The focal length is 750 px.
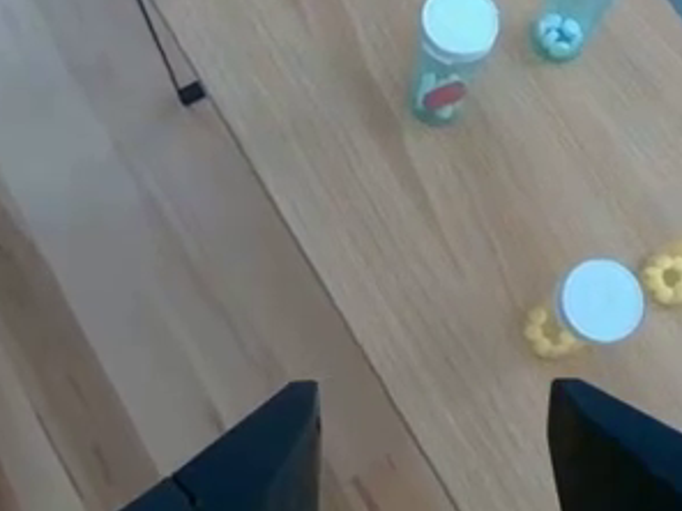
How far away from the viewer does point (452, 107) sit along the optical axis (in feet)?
0.979

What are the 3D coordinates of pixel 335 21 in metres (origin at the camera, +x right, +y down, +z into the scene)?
(-0.002, -0.098, 0.318)

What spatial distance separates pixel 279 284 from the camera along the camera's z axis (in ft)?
1.430

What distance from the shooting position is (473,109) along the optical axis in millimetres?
306

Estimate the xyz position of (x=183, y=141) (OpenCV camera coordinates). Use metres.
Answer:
(-0.094, -0.068, 0.458)

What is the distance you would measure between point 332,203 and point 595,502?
22.1 cm

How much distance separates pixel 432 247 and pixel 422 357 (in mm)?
44

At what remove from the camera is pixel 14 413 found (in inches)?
16.38

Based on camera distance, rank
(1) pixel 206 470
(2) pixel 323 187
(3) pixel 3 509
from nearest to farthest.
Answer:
(1) pixel 206 470, (2) pixel 323 187, (3) pixel 3 509

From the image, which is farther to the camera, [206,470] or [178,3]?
[178,3]

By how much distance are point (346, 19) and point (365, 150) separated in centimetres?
5.9

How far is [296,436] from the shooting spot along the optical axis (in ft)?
0.277

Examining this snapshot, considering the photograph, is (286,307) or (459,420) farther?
(286,307)

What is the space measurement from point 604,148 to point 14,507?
350 mm

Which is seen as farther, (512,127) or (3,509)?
(3,509)

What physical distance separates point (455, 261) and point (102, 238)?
23.7cm

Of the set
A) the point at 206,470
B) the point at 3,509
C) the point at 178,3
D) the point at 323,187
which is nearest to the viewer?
the point at 206,470

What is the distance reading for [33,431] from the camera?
41.4cm

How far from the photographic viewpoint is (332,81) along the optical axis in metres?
0.312

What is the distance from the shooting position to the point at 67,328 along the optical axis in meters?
0.429

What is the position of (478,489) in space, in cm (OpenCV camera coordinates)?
(5.1, 8.7, 27.2)

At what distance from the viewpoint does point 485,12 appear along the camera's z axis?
0.829ft
